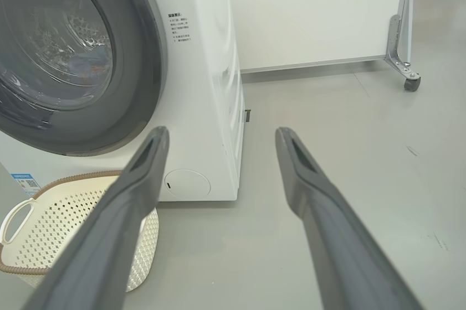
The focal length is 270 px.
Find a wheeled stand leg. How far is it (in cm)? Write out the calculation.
Position in the image: (392, 58)
Endpoints: (389, 27), (410, 91)
Span in pixels = √((410 - 389)² + (91 - 27)²) = 67 px
True span ≈ 25.9 cm
Distance from the camera = focal length · true span / span in pixels = 270 · 25.9 / 67 = 104.4 cm
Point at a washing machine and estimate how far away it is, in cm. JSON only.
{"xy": [67, 3], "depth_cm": 45.2}
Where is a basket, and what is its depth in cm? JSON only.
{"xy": [62, 202], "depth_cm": 66.6}
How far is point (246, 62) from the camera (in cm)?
116.2
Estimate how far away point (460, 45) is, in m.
1.206
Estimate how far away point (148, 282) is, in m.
0.566
